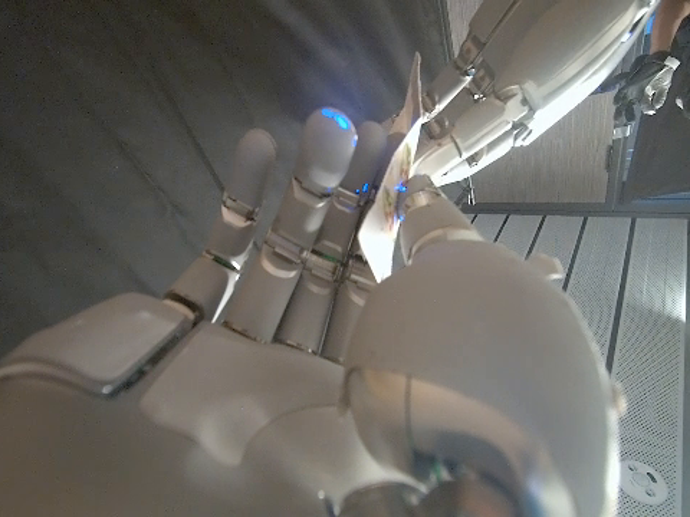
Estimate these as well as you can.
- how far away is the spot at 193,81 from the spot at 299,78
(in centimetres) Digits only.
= 21.3
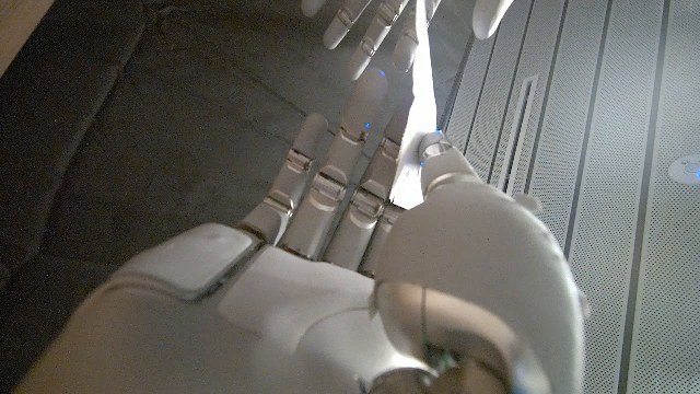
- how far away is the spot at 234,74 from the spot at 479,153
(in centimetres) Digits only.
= 150.5
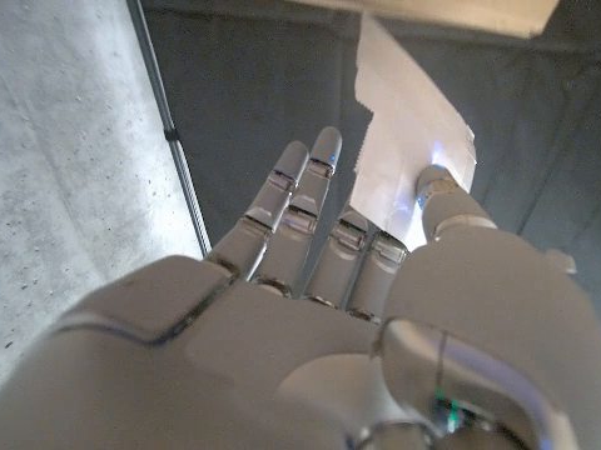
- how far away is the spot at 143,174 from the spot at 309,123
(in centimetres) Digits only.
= 43.7
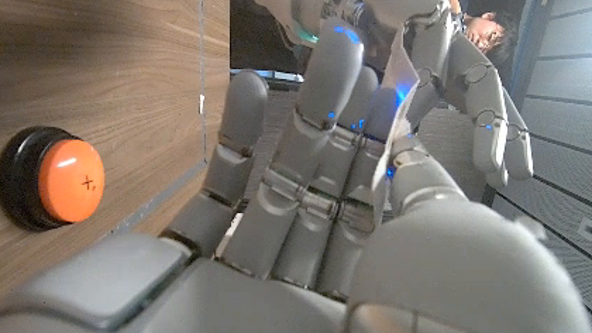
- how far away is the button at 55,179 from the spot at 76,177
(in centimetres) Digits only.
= 1.9
